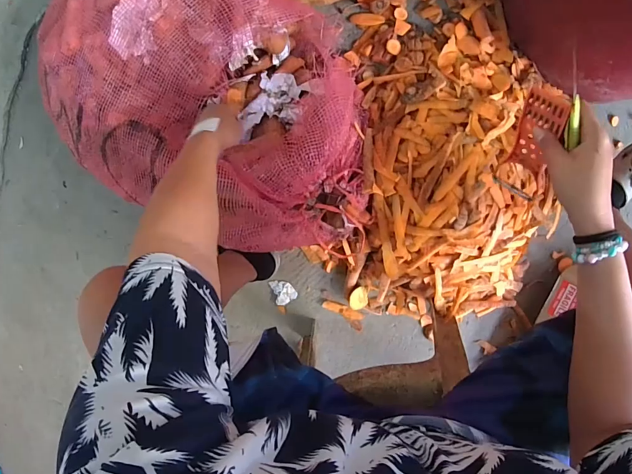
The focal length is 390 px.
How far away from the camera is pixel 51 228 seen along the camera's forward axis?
87.3cm

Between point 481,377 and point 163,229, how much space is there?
369 millimetres

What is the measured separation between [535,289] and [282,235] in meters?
0.53

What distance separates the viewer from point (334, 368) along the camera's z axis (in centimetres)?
79.1

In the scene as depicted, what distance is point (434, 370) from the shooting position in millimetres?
482

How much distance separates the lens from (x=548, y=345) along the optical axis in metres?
0.34

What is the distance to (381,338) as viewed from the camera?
0.76 meters

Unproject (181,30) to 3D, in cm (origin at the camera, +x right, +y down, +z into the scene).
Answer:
(-20.4, -29.9, 48.2)

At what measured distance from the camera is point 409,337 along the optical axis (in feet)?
2.48

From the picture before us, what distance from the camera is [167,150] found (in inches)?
21.23

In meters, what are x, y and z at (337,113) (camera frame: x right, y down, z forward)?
(0.032, -0.185, 0.555)

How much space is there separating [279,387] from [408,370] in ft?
0.62

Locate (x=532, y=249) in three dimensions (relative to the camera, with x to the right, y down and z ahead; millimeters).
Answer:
(434, 32, 684)

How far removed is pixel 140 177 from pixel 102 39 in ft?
0.78

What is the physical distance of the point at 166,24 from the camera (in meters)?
0.47

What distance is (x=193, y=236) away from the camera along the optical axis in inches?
12.64

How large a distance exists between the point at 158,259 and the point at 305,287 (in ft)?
1.72
